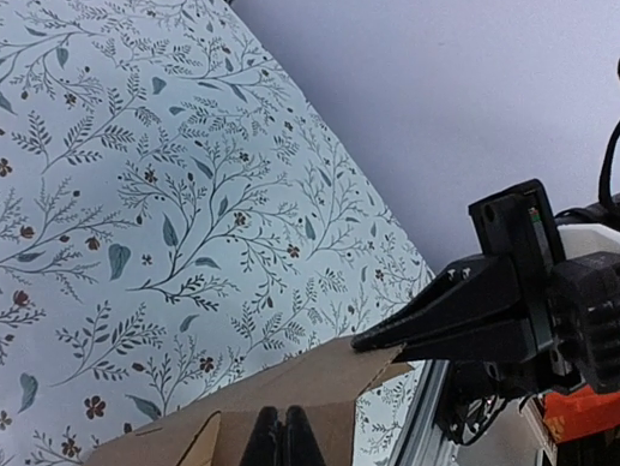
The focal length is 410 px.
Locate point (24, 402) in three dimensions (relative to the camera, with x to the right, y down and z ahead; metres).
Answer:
(-0.186, 0.116, 0.209)

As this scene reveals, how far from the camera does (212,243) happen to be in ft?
1.27

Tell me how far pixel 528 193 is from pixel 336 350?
0.382 ft

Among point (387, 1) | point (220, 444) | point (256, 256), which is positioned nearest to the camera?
point (220, 444)

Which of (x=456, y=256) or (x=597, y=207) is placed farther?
(x=456, y=256)

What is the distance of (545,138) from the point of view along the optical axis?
571 millimetres

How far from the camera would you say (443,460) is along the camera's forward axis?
488 millimetres

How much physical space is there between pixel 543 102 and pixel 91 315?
2.146 ft

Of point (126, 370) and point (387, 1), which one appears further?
point (387, 1)

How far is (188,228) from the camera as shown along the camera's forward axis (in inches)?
14.81

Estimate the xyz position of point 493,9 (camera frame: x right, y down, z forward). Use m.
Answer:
(0.289, -0.337, 0.521)

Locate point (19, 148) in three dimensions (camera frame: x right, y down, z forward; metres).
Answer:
(-0.242, -0.069, 0.277)

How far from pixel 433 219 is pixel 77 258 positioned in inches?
23.20

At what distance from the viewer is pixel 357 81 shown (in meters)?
0.67

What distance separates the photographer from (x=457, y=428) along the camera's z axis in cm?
52.4

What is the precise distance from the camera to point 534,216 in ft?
0.53

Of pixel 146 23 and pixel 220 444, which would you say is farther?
pixel 146 23

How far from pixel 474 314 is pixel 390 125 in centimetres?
56.4

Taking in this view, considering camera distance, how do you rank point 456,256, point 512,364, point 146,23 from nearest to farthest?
point 512,364, point 146,23, point 456,256

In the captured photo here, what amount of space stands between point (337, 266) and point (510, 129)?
361 mm

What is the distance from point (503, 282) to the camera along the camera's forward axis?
0.520 ft

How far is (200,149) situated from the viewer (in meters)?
0.43

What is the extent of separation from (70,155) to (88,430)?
229 millimetres
